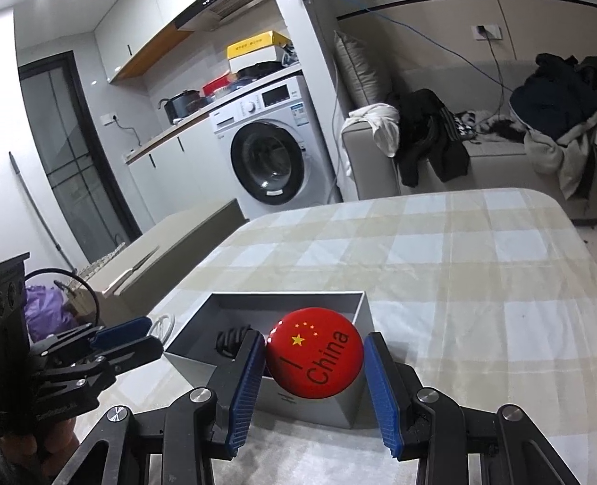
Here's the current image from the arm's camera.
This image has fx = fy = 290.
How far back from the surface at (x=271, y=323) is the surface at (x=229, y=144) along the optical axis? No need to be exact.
approx. 1.2 m

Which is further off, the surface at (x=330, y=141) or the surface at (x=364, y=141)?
the surface at (x=330, y=141)

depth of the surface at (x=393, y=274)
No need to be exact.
approx. 0.3 m

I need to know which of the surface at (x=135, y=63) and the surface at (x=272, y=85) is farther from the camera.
the surface at (x=135, y=63)

